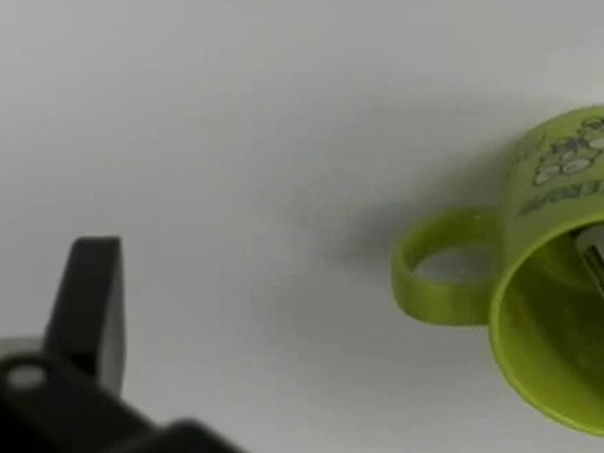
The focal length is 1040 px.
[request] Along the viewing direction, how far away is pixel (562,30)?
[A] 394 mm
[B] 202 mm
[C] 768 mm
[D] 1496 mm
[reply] [A]
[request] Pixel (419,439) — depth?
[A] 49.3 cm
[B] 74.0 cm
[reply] [A]
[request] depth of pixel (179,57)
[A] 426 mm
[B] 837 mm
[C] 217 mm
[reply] [A]
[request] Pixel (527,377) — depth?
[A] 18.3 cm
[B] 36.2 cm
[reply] [B]
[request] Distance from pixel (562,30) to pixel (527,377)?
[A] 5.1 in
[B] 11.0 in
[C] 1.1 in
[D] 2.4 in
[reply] [A]
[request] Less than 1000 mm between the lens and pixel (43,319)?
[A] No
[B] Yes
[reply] [B]
